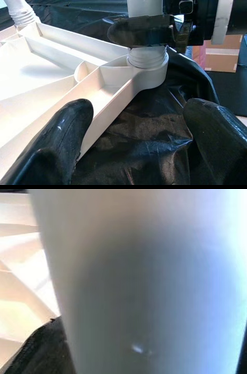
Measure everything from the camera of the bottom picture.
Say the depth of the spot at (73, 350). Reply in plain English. Around 68 mm.
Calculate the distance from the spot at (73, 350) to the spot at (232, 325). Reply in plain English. Best guess: 40 mm.
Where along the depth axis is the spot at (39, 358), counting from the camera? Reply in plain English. Close to 69 mm.
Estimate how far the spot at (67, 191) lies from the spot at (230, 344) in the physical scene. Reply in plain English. About 49 mm apart.
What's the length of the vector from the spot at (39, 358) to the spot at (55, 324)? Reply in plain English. They're about 12 mm apart.
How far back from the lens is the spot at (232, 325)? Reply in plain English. Looks like 58 mm.
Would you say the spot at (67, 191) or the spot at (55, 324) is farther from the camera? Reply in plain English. The spot at (55, 324) sits farther back.
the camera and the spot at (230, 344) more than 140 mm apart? no
